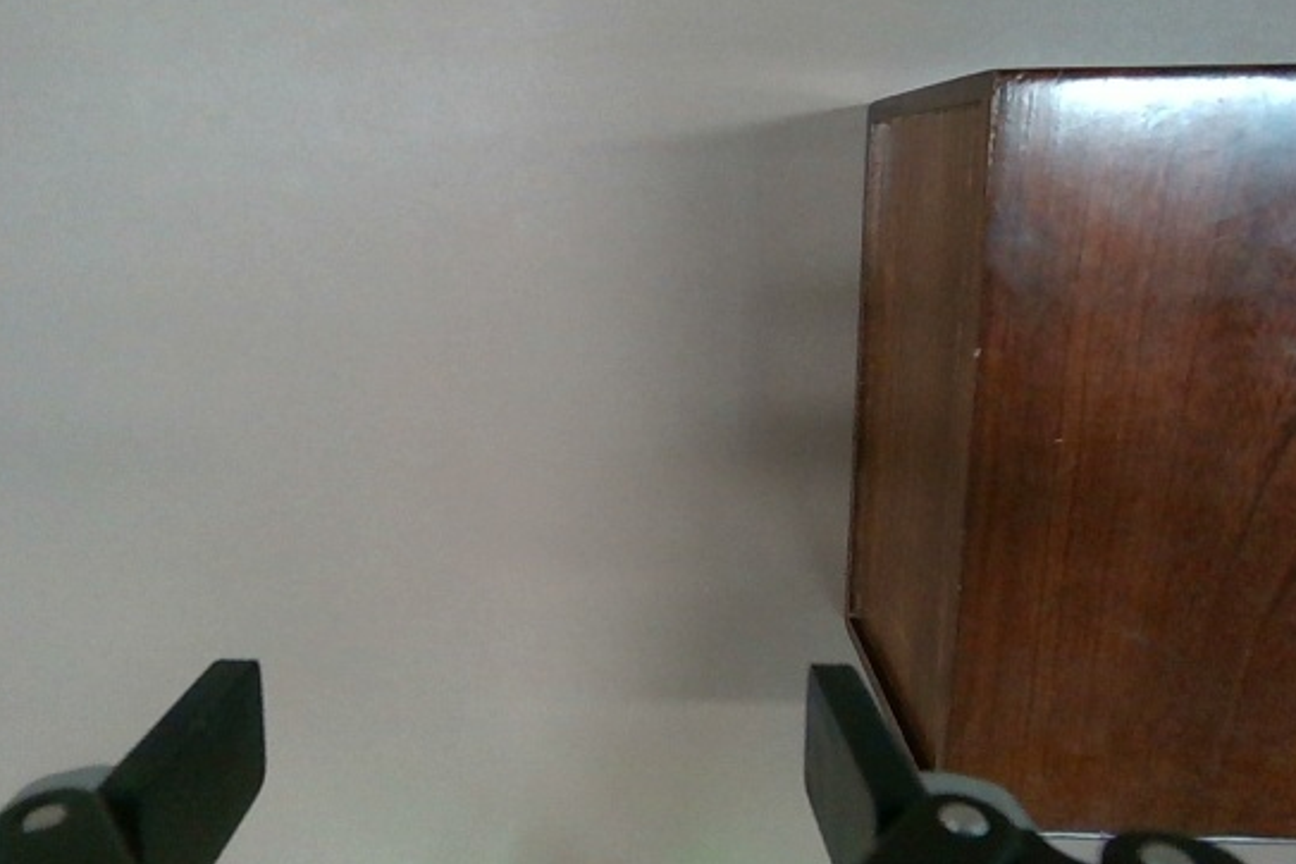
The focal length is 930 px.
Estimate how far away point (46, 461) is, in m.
0.644
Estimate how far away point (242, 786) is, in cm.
14.1
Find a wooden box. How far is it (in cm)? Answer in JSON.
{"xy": [1101, 521], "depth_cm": 39.5}
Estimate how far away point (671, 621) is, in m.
0.642
